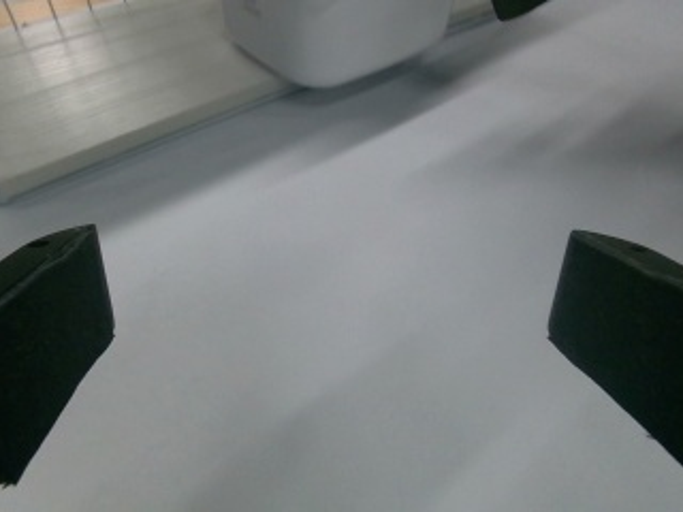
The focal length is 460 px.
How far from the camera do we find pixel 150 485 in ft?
0.44

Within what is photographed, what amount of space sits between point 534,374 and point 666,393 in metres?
0.10

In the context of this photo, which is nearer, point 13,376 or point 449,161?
point 13,376

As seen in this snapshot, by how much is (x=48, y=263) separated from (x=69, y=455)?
9.9 centimetres

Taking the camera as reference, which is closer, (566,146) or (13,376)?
(13,376)

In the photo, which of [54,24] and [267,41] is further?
[54,24]

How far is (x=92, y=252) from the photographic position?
81 mm

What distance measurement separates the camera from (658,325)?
77mm

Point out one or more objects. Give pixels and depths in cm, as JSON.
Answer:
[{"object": "container", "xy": [338, 37], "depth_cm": 23.7}, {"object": "pale board", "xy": [92, 97], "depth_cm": 23.9}]

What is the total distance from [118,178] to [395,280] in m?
0.14

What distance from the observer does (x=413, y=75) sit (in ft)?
0.99

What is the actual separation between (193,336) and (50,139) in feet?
0.43

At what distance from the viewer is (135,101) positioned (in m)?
0.24

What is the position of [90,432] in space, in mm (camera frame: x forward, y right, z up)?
(143, -81, -57)

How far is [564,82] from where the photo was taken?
0.31m

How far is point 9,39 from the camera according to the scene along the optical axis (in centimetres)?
27.8

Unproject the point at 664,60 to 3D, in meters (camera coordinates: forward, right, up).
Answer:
(0.336, 0.220, 0.134)

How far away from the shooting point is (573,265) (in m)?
0.09
